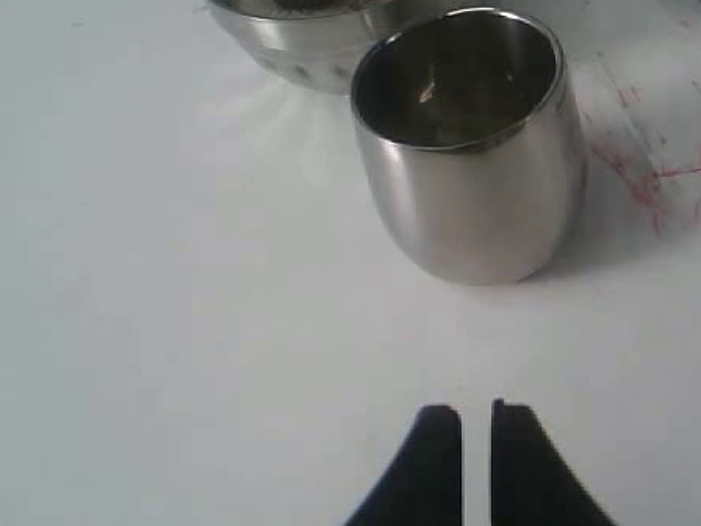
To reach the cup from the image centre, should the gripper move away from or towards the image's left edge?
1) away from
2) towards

1)

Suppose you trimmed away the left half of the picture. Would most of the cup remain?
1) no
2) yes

2)

